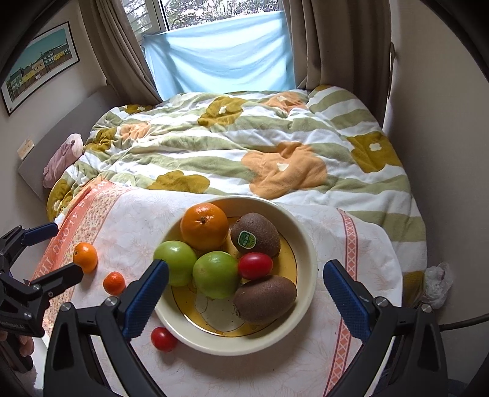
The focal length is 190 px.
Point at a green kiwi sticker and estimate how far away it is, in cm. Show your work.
Location: (246, 238)
Opposite edges: (238, 236), (255, 244)
Span in pixels = sqrt((255 - 238)**2 + (244 - 236)**2) = 19 px
Real span ~ 2.1 cm
Depth = focal length * real span / span in pixels = 190 * 2.1 / 19 = 21.0 cm
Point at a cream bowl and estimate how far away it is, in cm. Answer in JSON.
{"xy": [309, 244], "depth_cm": 19.8}
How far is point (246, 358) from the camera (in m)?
0.160
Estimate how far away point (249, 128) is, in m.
0.684
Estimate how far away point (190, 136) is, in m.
0.756
